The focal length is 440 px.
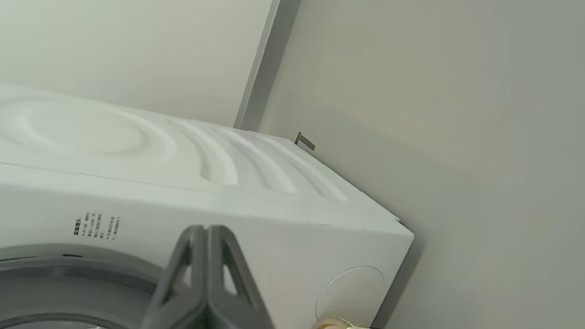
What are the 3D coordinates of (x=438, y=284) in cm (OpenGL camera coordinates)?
(18.2, -15.4, -58.4)

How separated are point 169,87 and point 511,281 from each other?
2.536ft

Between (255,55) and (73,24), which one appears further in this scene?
(255,55)

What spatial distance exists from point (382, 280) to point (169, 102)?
26.19 inches

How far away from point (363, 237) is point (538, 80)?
0.245m

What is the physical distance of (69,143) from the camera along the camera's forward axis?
522mm

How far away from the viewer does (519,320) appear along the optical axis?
0.495 meters

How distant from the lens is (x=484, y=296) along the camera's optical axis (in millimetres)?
533

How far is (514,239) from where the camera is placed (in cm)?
51.9

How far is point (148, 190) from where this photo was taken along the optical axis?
46.1 cm

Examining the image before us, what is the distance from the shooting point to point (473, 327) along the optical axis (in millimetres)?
537

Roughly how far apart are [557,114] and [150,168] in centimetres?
44.3

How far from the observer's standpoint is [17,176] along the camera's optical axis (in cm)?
38.9

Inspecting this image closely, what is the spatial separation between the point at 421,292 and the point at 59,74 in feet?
2.709

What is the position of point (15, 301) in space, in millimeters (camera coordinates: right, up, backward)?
(-287, -140, -391)

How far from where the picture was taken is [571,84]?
1.665 feet

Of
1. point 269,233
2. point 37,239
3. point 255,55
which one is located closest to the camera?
point 37,239

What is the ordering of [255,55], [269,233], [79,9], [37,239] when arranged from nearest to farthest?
1. [37,239]
2. [269,233]
3. [79,9]
4. [255,55]

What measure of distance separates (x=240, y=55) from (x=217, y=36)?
0.069 meters

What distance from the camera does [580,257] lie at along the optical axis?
0.459 metres

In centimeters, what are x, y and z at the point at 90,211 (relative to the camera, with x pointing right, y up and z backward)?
(-20.3, -4.4, -40.9)

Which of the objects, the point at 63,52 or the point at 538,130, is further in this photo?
the point at 63,52

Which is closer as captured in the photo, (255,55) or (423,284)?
(423,284)
